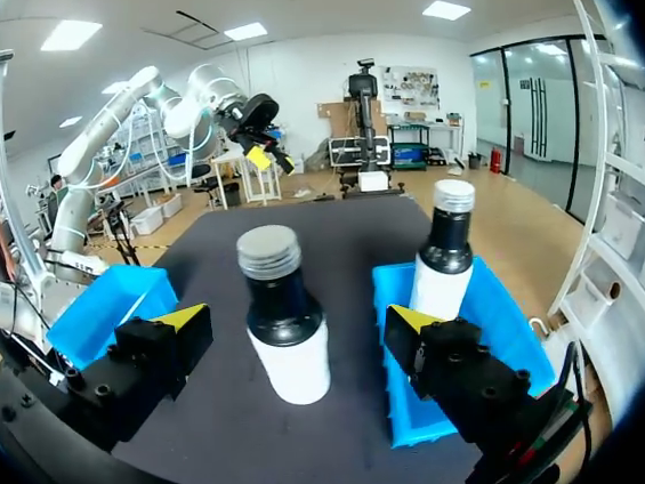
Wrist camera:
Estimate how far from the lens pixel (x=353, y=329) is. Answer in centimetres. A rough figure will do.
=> 32 centimetres.
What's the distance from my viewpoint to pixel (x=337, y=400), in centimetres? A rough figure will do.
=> 23 centimetres.
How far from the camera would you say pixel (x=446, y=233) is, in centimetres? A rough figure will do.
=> 20 centimetres.
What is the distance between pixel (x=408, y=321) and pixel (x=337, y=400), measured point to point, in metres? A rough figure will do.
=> 0.20 metres.
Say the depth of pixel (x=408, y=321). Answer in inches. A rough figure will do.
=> 4 inches.
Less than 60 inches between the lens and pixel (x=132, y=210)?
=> No.
